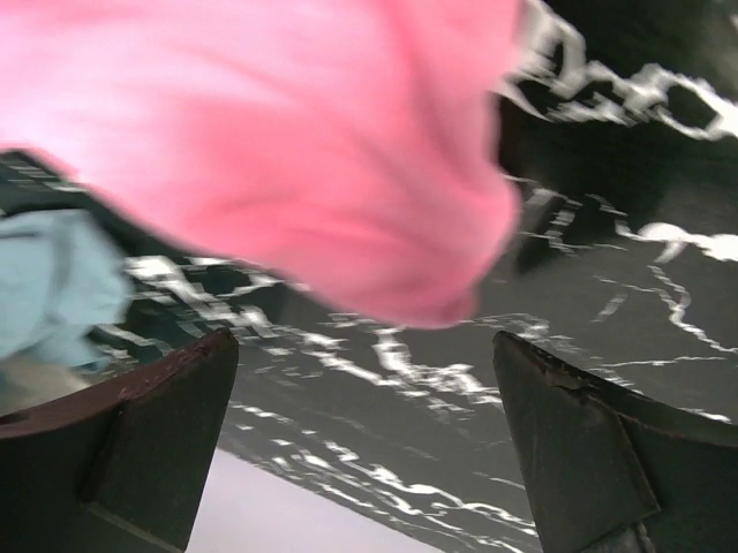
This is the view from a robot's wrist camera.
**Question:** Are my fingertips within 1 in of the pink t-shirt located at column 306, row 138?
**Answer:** no

